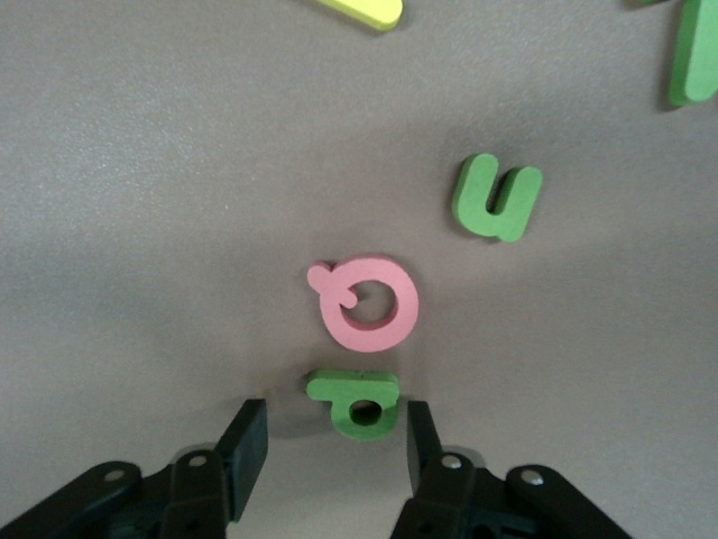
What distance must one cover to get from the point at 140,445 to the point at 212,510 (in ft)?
0.309

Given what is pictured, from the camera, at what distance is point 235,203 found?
141 mm

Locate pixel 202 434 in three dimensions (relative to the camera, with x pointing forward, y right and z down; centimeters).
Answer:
(16.3, -6.0, 6.0)

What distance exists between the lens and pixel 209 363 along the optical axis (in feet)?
0.510

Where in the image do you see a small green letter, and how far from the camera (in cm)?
(356, 401), 15.9 cm

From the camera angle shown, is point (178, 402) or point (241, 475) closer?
point (241, 475)

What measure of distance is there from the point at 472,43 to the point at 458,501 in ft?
0.407

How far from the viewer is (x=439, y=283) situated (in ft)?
0.488

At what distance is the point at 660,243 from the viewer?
0.146 metres

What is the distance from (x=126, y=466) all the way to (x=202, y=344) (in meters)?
0.050

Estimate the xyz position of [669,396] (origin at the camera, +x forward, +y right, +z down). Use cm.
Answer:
(16.1, 11.4, 4.6)

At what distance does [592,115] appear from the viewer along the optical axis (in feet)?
0.442

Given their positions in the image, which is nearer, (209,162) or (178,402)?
(209,162)

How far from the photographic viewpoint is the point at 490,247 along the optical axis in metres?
0.146

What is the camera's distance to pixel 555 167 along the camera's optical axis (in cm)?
13.9

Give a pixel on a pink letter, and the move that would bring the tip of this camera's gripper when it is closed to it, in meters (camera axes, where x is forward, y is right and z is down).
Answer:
(366, 303), offset (-0.015, 0.012, -0.052)

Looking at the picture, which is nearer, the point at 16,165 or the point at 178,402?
the point at 16,165

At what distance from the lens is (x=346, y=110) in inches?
5.26

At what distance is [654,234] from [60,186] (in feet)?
0.643
